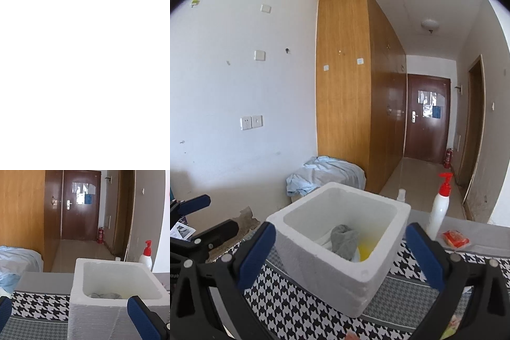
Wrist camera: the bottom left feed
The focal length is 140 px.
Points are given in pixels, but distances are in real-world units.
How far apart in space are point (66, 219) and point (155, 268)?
288.4cm

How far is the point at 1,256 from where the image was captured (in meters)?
1.208

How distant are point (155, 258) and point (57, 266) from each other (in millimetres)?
1557

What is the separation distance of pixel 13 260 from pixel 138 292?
3.850ft

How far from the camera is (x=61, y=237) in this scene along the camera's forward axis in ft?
12.914

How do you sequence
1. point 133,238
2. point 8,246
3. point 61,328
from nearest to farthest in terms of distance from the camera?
point 61,328 < point 8,246 < point 133,238

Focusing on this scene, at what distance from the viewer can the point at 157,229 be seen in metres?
1.455

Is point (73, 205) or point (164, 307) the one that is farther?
point (73, 205)

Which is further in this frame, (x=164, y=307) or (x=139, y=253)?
(x=139, y=253)

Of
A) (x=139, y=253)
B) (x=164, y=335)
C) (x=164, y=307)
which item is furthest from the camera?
(x=139, y=253)

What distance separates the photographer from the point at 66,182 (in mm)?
3440

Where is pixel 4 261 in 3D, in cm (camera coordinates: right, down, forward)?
(-74.9, 5.7, 114.6)

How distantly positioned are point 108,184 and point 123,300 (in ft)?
12.169

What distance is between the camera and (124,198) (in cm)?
263.5

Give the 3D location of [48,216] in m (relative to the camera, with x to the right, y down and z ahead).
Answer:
(-0.434, -0.468, 1.623)

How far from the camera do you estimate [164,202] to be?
127.4cm

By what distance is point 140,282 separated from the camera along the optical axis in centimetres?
30.9

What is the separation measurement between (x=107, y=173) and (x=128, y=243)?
7.501ft

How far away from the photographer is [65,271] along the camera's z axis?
216.7 centimetres

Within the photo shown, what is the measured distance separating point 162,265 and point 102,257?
4.887ft

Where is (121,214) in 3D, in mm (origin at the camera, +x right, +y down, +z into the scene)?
(777, -823, 2760)

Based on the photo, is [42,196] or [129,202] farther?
[129,202]

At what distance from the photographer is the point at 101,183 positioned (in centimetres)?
353.8
